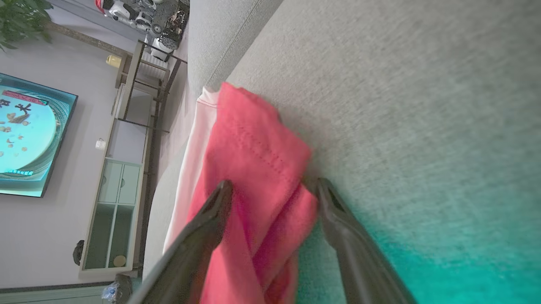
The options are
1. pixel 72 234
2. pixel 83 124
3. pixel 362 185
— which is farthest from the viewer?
pixel 83 124

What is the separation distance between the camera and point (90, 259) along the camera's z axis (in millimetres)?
1631

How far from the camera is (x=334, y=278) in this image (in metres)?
0.09

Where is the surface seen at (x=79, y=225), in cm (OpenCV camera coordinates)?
(-175.4, 51.7, 184.7)

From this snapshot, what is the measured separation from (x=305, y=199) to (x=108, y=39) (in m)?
4.01

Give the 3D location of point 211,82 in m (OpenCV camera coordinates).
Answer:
(-0.128, -0.186, 0.447)

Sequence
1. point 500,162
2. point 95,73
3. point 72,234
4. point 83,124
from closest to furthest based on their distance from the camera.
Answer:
1. point 500,162
2. point 72,234
3. point 83,124
4. point 95,73

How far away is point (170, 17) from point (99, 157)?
6.333 feet

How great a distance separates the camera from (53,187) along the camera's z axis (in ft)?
6.05

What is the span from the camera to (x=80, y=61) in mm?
2500

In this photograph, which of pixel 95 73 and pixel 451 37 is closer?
pixel 451 37

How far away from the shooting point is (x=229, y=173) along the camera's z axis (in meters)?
0.12

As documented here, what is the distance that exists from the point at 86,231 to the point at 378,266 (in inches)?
100.42

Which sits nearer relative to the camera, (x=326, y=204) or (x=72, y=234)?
(x=326, y=204)

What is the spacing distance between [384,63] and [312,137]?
0.05 meters

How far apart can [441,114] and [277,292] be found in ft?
0.32

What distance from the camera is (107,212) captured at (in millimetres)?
1826

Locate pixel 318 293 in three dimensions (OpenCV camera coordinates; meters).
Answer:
(0.021, 0.056, 0.093)

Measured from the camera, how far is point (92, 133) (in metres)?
2.25

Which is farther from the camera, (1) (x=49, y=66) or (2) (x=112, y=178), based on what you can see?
(1) (x=49, y=66)

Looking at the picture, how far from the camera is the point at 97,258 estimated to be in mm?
1660

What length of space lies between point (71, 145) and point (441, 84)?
2.92 metres

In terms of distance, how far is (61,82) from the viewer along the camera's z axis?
2.26 m
